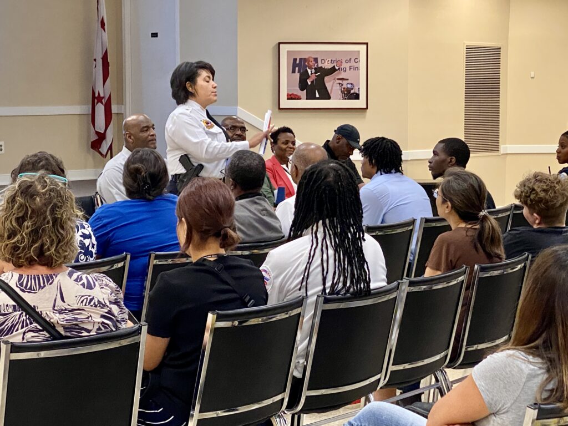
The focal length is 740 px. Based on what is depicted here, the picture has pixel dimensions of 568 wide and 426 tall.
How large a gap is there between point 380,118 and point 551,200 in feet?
15.8

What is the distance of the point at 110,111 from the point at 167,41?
975mm

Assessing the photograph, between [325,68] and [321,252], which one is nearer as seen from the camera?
[321,252]

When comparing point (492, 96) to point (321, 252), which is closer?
point (321, 252)

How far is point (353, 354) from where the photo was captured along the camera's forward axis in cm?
250

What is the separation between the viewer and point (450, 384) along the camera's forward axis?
9.93 feet

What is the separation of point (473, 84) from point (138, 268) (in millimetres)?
6647

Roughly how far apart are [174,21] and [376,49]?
7.18 ft

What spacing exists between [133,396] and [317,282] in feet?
2.56

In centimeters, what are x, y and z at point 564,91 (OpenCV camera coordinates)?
(369, -160, 970)

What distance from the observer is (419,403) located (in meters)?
2.41

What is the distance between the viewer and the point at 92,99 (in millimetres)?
8008

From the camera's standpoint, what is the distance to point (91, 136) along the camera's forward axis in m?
8.04

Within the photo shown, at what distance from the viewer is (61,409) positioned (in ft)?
6.16

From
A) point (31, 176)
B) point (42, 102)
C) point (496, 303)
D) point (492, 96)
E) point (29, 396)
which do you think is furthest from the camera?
point (492, 96)

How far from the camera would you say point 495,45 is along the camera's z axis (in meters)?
9.19

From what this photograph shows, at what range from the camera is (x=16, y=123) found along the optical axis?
7.54 metres

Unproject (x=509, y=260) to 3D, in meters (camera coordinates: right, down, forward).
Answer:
(0.90, 0.19, 2.95)

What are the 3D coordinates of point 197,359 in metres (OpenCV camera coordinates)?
(-0.26, 0.44, 2.21)

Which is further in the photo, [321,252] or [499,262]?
[499,262]

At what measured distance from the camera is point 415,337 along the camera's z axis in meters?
2.73

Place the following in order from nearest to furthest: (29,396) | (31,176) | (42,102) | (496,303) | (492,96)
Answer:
(29,396), (31,176), (496,303), (42,102), (492,96)

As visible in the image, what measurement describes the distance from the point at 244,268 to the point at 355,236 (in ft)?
1.60
